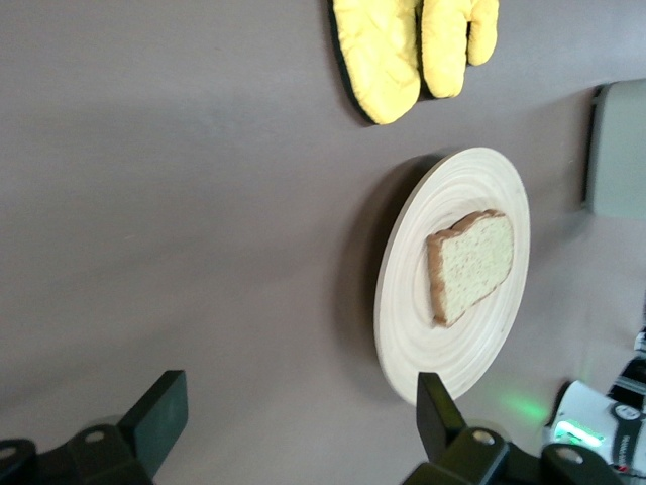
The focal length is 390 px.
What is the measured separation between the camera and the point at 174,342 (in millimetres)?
280

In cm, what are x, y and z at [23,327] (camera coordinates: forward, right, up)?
(22.1, -17.3, -4.6)

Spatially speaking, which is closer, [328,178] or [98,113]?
[98,113]

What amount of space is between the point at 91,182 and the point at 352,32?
0.746 feet

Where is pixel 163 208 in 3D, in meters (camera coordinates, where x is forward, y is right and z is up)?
(0.260, -0.109, 0.025)

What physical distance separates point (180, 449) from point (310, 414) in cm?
12.9

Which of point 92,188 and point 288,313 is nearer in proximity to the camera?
point 92,188

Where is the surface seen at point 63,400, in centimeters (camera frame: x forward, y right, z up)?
(24.0, -16.3, -9.5)

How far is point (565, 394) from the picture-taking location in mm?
898

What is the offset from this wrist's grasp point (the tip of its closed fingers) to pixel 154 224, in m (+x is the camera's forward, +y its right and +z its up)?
(0.094, -0.103, 0.077)

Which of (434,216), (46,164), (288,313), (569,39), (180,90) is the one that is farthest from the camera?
(569,39)

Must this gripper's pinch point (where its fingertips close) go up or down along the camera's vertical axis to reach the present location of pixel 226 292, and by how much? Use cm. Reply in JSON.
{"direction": "up", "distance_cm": 2.7}

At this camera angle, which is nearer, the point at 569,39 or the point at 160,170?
the point at 160,170

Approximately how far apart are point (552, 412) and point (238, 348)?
2.832 feet

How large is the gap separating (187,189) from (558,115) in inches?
24.44

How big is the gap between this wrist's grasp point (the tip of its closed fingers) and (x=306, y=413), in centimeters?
23.7

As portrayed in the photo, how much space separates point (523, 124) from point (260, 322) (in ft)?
1.562

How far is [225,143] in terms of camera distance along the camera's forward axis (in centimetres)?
28.1

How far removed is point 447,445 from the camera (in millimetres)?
113

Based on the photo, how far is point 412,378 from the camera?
1.442ft

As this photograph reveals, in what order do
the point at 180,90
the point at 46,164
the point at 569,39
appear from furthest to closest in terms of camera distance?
the point at 569,39, the point at 180,90, the point at 46,164

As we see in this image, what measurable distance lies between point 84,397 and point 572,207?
814 millimetres

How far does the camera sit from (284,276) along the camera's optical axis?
334 millimetres

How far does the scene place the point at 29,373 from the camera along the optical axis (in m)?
0.227

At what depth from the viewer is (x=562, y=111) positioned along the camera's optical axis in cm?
63.9

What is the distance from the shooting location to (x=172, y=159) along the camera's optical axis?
259 mm

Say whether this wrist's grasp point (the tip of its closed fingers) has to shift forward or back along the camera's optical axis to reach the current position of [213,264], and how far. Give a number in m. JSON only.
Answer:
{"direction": "forward", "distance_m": 0.126}
